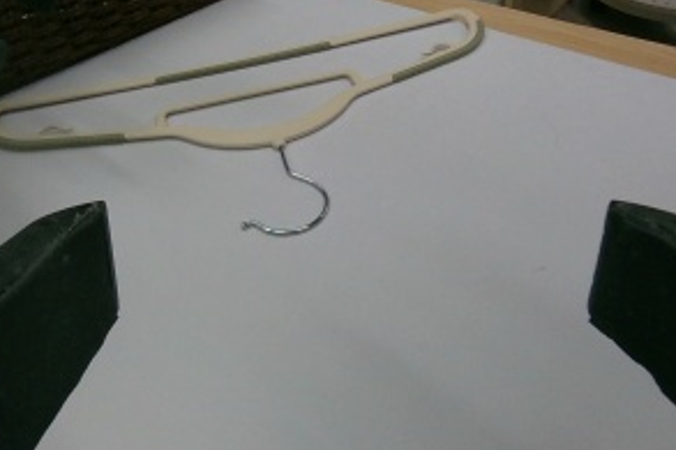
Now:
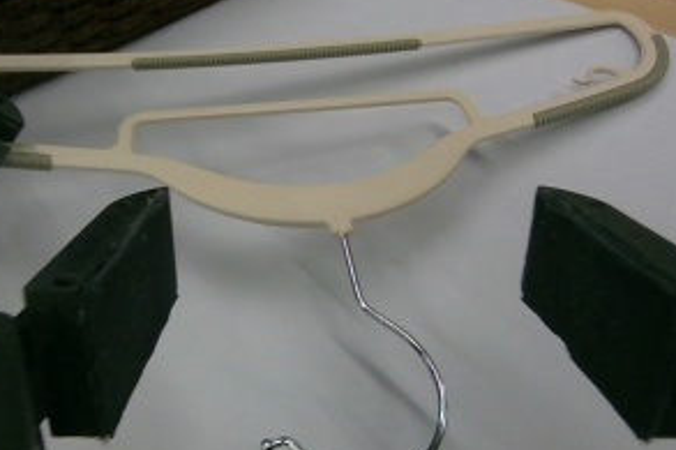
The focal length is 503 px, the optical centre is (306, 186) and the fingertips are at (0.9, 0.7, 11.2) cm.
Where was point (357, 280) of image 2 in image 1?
[288, 166]
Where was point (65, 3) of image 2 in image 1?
[71, 16]
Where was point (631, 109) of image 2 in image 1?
[457, 64]
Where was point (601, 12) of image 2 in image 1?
[444, 11]
